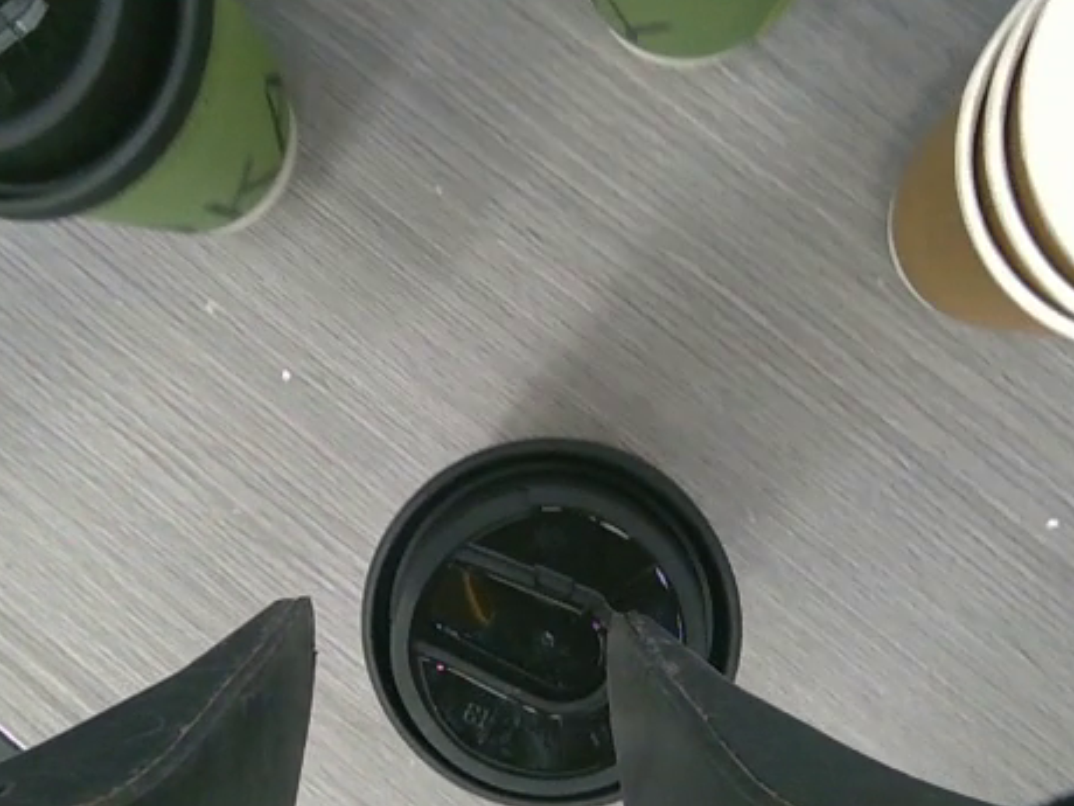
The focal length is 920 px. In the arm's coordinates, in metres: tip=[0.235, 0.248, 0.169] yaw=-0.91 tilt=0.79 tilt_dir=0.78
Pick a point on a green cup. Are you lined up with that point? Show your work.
Green cup: at (680, 12)
Going straight down, the gripper lands at: (488, 584)
Offset right in the image ~ 0.042 m
Offset up in the image ~ 0.138 m
Image right, in the arm's axes = (cos(yaw), sin(yaw)) = (cos(-0.91), sin(-0.91)) = (0.614, -0.790)
Image up, in the arm's axes = (-sin(yaw), cos(yaw)) = (0.790, 0.614)
Move = offset right * image right + offset up * image up = 0.042 * (0.614, -0.790) + 0.138 * (0.790, 0.614) = (0.135, 0.052) m
New position = tip + move = (0.235, 0.248) + (0.135, 0.052) = (0.370, 0.300) m
Distance to move = sqrt(0.135**2 + 0.052**2) = 0.145 m
Lined up (within 0.02 m)? 0.145 >= 0.02, so no
